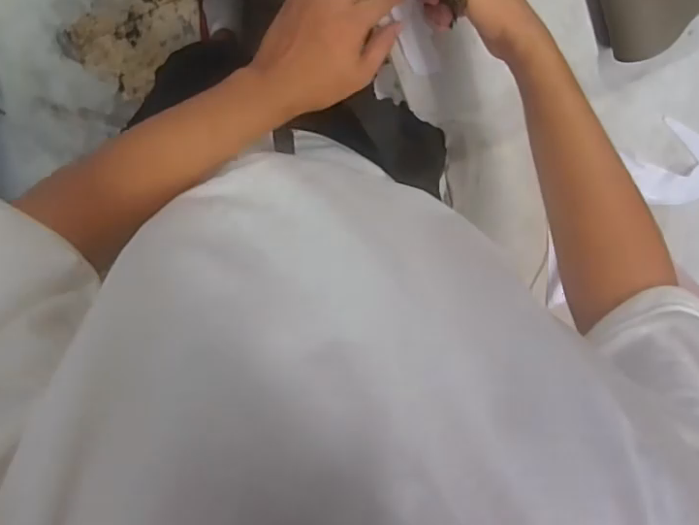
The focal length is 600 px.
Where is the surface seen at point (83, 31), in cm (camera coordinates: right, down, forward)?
(-59.2, -49.4, 116.5)

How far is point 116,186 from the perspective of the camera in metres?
0.373

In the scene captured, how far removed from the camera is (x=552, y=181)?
1.373ft

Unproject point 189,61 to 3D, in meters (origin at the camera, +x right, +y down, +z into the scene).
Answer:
(-0.274, -0.340, 0.962)

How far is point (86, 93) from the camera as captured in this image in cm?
123.1

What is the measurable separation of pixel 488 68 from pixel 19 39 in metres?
1.080

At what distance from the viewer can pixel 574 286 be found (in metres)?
0.428

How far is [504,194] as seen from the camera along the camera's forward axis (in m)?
0.630

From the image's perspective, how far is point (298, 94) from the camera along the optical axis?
1.460 feet

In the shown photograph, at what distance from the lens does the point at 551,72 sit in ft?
1.330

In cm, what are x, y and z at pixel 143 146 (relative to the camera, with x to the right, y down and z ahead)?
(-14.3, -7.8, 39.5)

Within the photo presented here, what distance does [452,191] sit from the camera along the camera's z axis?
0.624 metres

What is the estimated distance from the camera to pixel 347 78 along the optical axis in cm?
44.7

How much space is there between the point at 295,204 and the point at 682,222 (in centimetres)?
59.2
